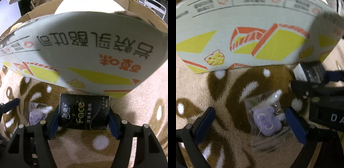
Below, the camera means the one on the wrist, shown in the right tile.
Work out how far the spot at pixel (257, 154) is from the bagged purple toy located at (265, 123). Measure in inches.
2
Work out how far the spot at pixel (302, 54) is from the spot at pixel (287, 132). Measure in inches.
4
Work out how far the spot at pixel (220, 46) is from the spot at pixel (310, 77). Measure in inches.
5
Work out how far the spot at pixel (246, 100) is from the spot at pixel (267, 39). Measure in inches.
3
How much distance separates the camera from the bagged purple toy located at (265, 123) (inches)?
4
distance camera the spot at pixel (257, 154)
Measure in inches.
4
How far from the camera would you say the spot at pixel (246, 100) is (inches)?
5
